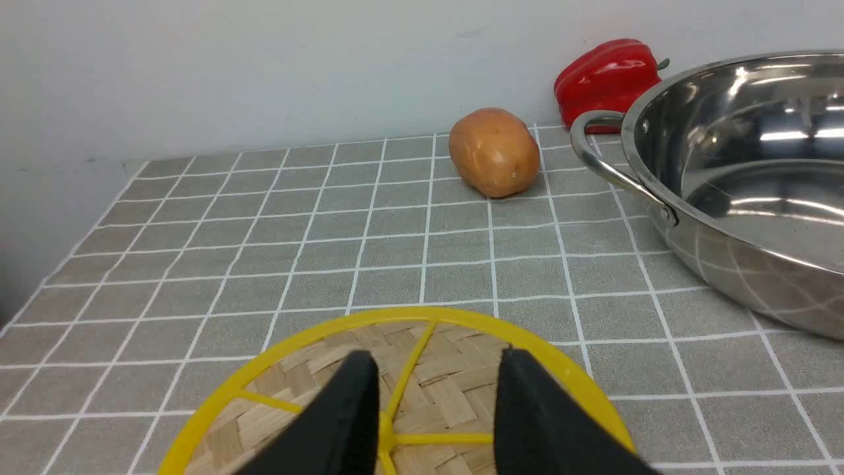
how wide is the brown potato at (493, 147), more than 3.3 centimeters?
A) No
B) Yes
B

